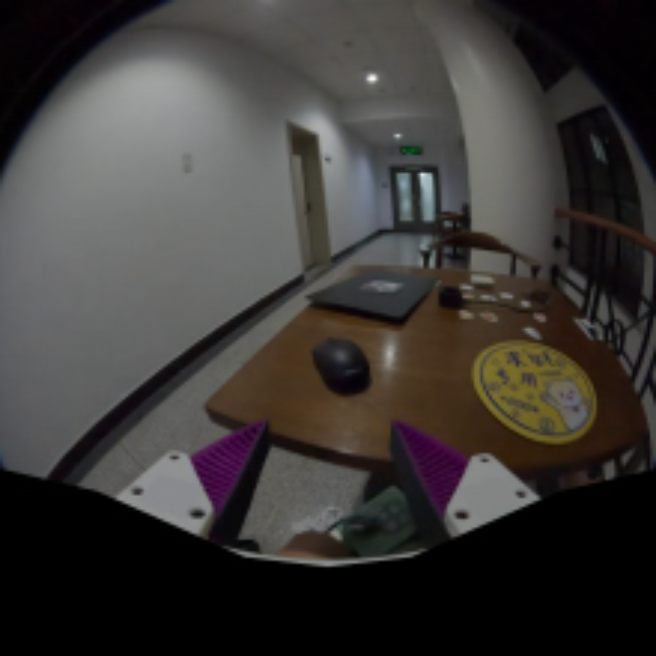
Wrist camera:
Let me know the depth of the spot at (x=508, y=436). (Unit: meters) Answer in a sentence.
The range from the camera to the spot at (x=508, y=436) is 0.202 m.
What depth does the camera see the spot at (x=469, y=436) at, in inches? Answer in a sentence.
The spot at (x=469, y=436) lies at roughly 8.5 in from the camera.
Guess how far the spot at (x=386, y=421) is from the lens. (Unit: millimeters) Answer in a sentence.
Relative to the camera, the spot at (x=386, y=421) sits at a depth of 258 mm.
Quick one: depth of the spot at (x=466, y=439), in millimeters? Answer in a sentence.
Looking through the camera, the spot at (x=466, y=439) is about 215 mm away.
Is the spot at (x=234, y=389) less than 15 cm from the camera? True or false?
false
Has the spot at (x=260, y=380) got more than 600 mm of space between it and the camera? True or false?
false
